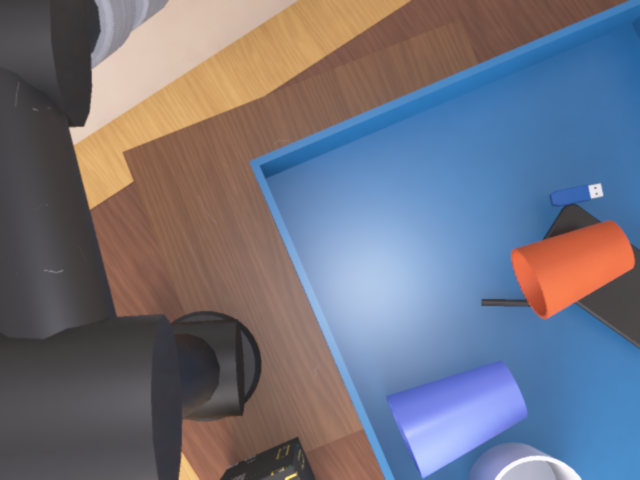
Measured across, the cup located at column 571, row 266 comes to five centimetres.
Along its longest axis, the cup located at column 571, row 266 measures ten centimetres.
In the real scene, the USB stick located at column 575, row 195 and the cup located at column 571, row 266 are separated by nine centimetres, point to point.
Judging by eye, the USB stick is eighty-three centimetres from the camera.
